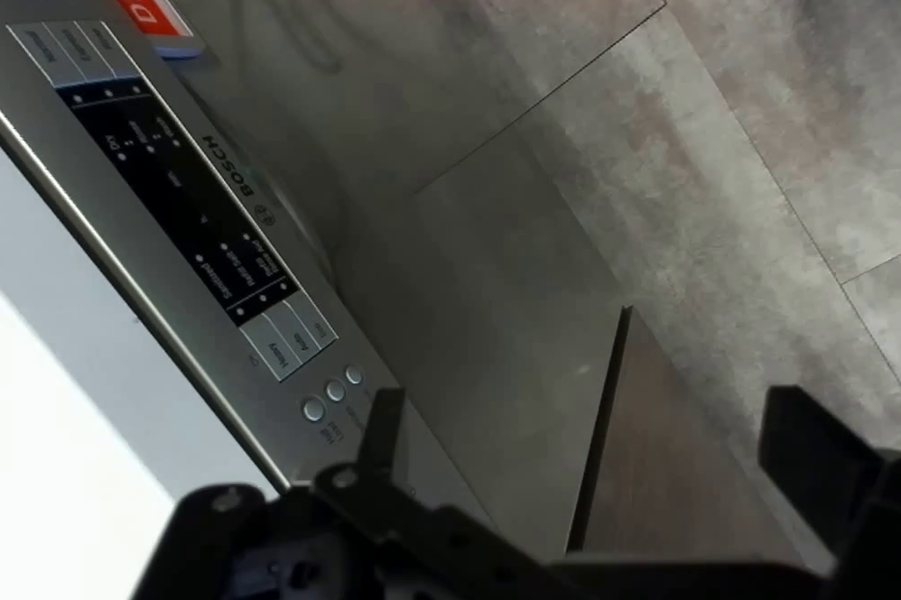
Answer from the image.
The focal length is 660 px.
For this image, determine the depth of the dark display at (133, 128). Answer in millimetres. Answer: That's 289 mm.
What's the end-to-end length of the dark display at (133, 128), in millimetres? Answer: 120 mm.
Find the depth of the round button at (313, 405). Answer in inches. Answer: About 11.7 in.
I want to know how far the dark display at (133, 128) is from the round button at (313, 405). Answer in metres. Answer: Around 0.145 m, point to point.
